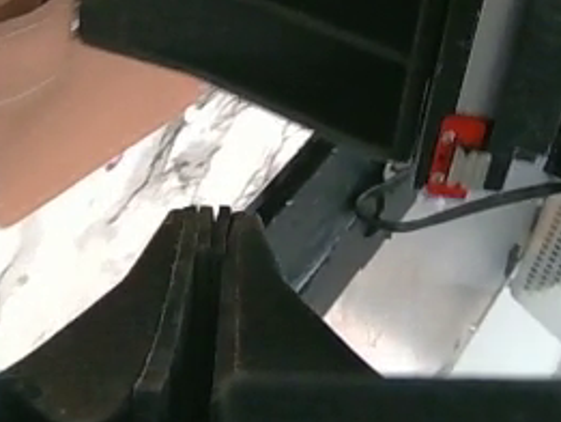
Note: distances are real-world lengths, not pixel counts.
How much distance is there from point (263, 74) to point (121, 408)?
0.398 feet

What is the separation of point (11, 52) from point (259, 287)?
9.6cm

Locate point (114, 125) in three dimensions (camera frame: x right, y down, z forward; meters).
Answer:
(-0.045, -0.023, 0.225)

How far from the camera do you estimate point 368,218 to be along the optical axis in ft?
1.545

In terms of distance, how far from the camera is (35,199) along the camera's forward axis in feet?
0.710

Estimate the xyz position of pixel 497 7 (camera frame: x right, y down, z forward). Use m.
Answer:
(0.034, -0.032, 0.132)

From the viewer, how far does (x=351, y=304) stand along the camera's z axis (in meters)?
0.531

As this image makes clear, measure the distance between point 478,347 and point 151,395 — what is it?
40.86 inches

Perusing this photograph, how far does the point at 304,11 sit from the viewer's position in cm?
16.4

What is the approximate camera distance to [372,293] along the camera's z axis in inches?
22.21

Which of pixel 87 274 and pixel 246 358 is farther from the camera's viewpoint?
pixel 87 274

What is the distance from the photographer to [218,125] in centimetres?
29.7

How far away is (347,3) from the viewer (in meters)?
0.160

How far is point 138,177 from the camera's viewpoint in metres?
0.269

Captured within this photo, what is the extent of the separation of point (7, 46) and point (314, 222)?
0.261 metres

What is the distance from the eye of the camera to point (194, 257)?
0.380ft

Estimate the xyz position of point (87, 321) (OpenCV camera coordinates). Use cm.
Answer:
(-2.1, 1.2, 9.3)

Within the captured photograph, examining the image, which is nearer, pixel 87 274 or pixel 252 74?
pixel 252 74

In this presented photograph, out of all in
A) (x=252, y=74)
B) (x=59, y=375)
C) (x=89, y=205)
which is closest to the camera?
(x=59, y=375)

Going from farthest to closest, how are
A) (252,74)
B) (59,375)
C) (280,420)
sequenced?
1. (252,74)
2. (59,375)
3. (280,420)

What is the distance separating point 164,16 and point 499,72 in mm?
74

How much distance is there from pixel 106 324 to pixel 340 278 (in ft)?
1.303
